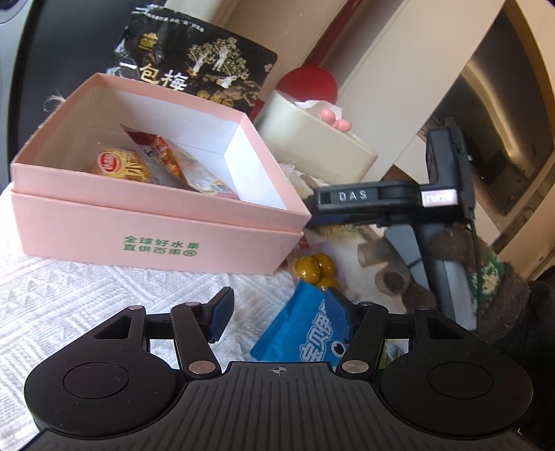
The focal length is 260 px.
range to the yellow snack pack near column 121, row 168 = 153 millimetres
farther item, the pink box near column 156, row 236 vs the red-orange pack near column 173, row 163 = the red-orange pack
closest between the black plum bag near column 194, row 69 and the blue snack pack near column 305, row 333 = the blue snack pack
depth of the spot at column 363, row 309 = 103 millimetres
